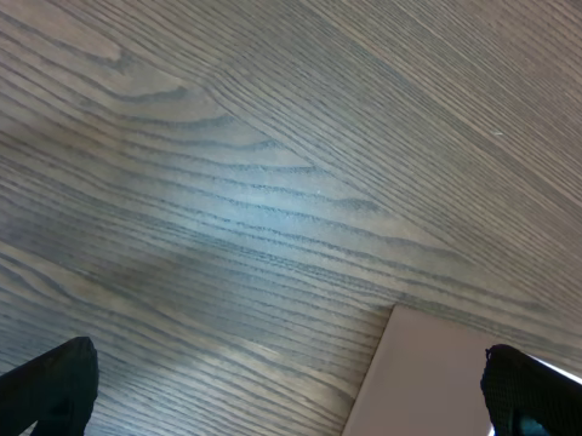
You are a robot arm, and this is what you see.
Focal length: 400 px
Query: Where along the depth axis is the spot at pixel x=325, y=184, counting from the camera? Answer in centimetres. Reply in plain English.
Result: The camera sees the spot at pixel x=325, y=184 at a depth of 26.2 cm.
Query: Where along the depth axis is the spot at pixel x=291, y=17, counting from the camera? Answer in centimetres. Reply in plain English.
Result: The camera sees the spot at pixel x=291, y=17 at a depth of 25.3 cm.
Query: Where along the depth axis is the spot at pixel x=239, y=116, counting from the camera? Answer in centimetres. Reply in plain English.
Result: The camera sees the spot at pixel x=239, y=116 at a depth of 24.3 cm.
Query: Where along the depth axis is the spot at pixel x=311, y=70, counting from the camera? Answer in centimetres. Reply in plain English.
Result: The camera sees the spot at pixel x=311, y=70 at a depth of 25.8 cm.
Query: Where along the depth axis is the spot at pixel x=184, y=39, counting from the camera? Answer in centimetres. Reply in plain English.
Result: The camera sees the spot at pixel x=184, y=39 at a depth of 23.2 cm.
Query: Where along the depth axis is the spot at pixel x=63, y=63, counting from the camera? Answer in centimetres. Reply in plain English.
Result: The camera sees the spot at pixel x=63, y=63 at a depth of 21.2 cm.
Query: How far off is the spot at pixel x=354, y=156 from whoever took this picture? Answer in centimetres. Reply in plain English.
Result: From where the picture was taken, the spot at pixel x=354, y=156 is about 26.9 cm away.
